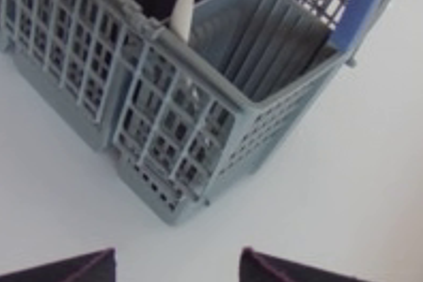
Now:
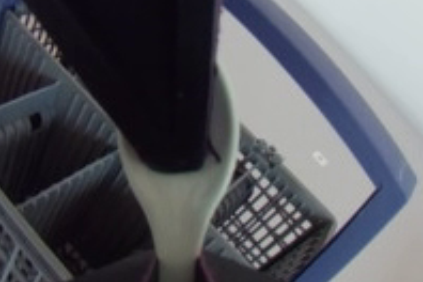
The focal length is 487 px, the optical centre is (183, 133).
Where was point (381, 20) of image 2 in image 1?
out of view
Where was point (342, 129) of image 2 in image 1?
out of view
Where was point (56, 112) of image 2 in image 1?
out of view
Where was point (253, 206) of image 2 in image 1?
out of view
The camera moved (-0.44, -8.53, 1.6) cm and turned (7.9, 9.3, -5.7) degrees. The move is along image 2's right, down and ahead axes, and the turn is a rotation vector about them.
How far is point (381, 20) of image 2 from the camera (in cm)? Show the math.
In image 1: out of view, so can't triangulate
Depth by eye ≈ 69.5 cm
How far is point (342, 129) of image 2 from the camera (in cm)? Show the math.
In image 1: out of view, so can't triangulate
Depth by eye ≈ 16.1 cm
